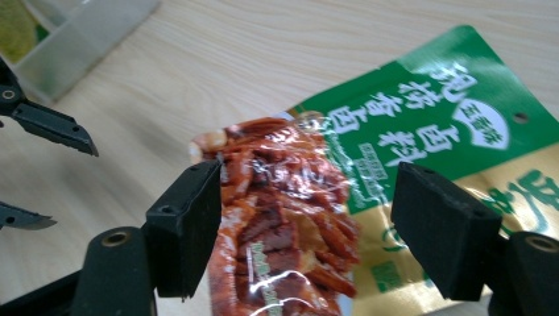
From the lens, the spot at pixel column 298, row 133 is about 8.2 inches away.
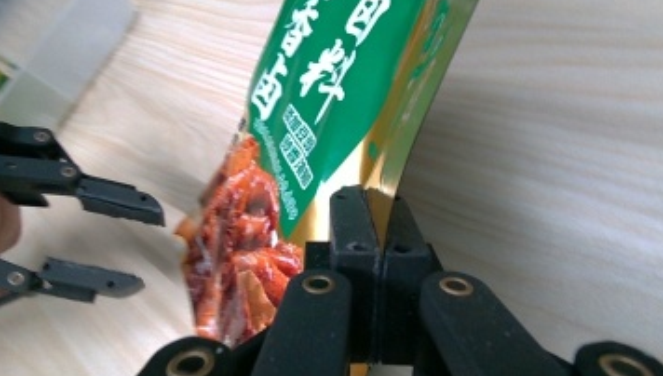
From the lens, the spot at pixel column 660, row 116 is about 6.2 inches away.
